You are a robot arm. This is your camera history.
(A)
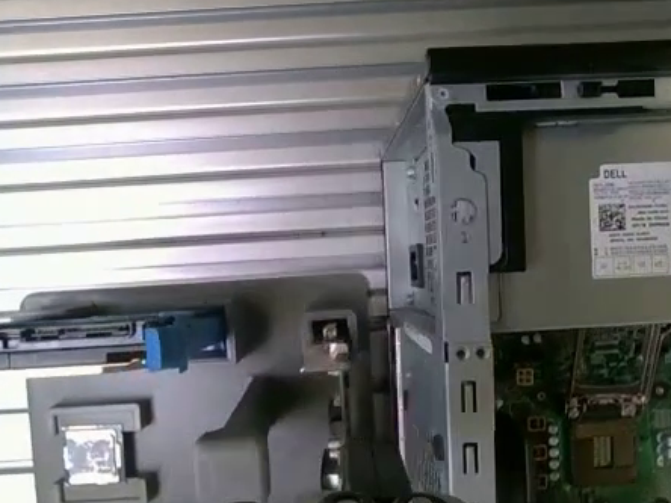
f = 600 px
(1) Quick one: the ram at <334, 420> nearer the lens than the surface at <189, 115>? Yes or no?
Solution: Yes
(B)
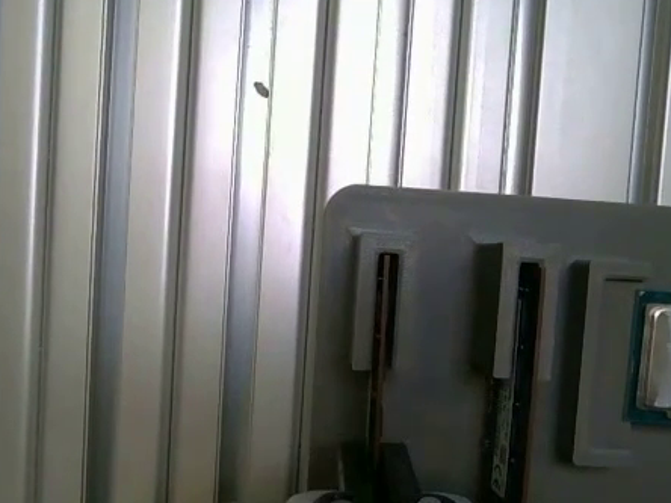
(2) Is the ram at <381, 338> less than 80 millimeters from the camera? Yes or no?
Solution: No
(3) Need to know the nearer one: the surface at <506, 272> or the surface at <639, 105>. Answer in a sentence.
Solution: For the surface at <506, 272> versus the surface at <639, 105>, closer to the camera is the surface at <506, 272>.
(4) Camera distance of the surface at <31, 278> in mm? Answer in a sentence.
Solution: Along the camera's viewing axis, the surface at <31, 278> is 174 millimeters out.
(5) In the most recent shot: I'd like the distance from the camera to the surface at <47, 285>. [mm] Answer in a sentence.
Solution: The surface at <47, 285> is at a depth of 174 millimeters.
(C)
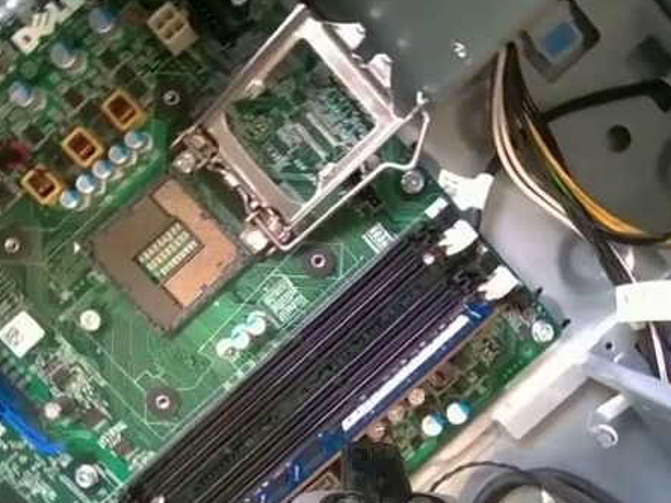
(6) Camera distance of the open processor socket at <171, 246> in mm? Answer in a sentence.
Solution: Looking through the camera, the open processor socket at <171, 246> is about 206 millimeters away.
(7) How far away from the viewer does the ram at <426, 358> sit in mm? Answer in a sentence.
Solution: The distance from the camera to the ram at <426, 358> is 185 millimeters.
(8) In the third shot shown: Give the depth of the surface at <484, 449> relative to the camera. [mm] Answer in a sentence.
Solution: The distance between the camera and the surface at <484, 449> comes out to 226 millimeters.
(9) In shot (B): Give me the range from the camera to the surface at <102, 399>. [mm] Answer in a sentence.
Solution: The z-distance from the camera to the surface at <102, 399> is 174 millimeters.
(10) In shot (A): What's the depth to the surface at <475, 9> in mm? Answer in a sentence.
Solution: Measured from the camera, the surface at <475, 9> is 386 millimeters away.
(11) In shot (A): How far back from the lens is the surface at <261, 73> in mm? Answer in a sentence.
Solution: The distance between the lens and the surface at <261, 73> is 383 millimeters.
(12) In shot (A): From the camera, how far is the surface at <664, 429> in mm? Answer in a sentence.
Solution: From where the picture was taken, the surface at <664, 429> is about 365 millimeters away.
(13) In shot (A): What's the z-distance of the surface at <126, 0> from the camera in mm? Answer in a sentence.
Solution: The surface at <126, 0> lies at roughly 382 millimeters from the camera.
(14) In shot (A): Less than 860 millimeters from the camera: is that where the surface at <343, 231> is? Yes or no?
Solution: Yes
